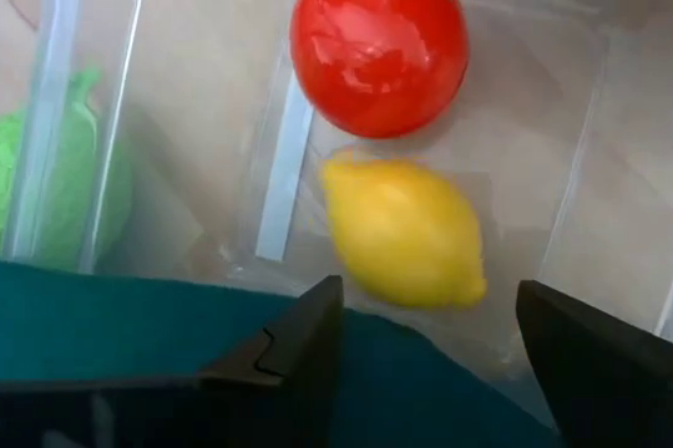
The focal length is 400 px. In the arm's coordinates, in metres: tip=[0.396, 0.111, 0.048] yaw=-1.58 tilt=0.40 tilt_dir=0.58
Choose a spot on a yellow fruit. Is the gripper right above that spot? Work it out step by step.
Yellow fruit: at (403, 244)
Spot straight below the gripper: (438, 287)
Offset right in the image ≈ -0.011 m
Offset up in the image ≈ 0.013 m
Image right, in the arm's axes = (cos(yaw), sin(yaw)) = (cos(-1.58), sin(-1.58)) = (-0.009, -1.000)
Image up, in the arm's axes = (-sin(yaw), cos(yaw)) = (1.000, -0.009)
Move = offset right · image right + offset up · image up = -0.011 · (-0.009, -1.000) + 0.013 · (1.000, -0.009) = (0.013, 0.011) m
Goal = tip + move = (0.396, 0.111) + (0.013, 0.011) = (0.409, 0.122) m
Distance to move = √(0.013² + 0.011²) = 0.017 m
Lined up (within 0.02 m)? 0.017 < 0.02, so yes
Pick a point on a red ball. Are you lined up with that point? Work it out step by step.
Red ball: at (377, 62)
Spot straight below the gripper: (438, 287)
Offset right in the image ≈ -0.017 m
Offset up in the image ≈ 0.064 m
Image right, in the arm's axes = (cos(yaw), sin(yaw)) = (cos(-1.58), sin(-1.58)) = (-0.009, -1.000)
Image up, in the arm's axes = (-sin(yaw), cos(yaw)) = (1.000, -0.009)
Move = offset right · image right + offset up · image up = -0.017 · (-0.009, -1.000) + 0.064 · (1.000, -0.009) = (0.064, 0.016) m
Goal = tip + move = (0.396, 0.111) + (0.064, 0.016) = (0.460, 0.127) m
Distance to move = √(0.064² + 0.016²) = 0.066 m
Lined up (within 0.02 m)? 0.066 ≥ 0.02, so no
